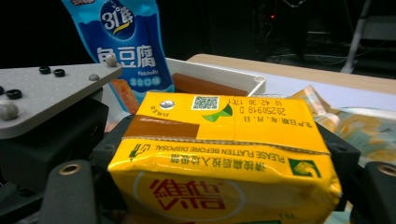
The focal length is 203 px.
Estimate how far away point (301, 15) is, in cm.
142.8
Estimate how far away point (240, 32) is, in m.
1.55
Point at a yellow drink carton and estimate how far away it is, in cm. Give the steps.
Pixel: (224, 154)
Opposite edges: (112, 158), (331, 158)
Apparent size = 331 - 112 = 219 px
Physical size: about 6.9 cm
Depth = focal length * physical size / apparent size = 203 * 6.9 / 219 = 6.4 cm
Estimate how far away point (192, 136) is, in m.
0.07
